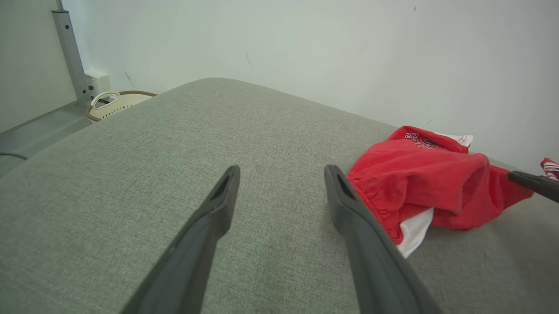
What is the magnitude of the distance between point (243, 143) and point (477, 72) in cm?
61.1

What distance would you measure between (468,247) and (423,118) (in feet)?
1.536

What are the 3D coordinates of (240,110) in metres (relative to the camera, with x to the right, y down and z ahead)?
(-0.058, -0.064, 0.339)

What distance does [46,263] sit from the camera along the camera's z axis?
0.460ft

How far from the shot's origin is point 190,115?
304 millimetres

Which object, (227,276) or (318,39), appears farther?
(318,39)

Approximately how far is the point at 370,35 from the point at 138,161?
0.560 meters

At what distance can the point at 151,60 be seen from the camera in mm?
678

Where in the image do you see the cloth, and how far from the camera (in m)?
(428, 178), 0.146 m

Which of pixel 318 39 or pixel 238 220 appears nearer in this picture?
pixel 238 220

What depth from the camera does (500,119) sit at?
0.531m

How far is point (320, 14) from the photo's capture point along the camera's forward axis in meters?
0.518

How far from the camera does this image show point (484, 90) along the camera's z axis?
50.9cm

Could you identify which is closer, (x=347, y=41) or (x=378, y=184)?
(x=378, y=184)

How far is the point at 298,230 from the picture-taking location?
189mm

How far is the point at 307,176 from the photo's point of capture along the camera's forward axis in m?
0.238

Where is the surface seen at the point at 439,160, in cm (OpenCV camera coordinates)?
(12.8, 0.8, 16.4)

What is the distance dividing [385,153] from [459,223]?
0.093 meters
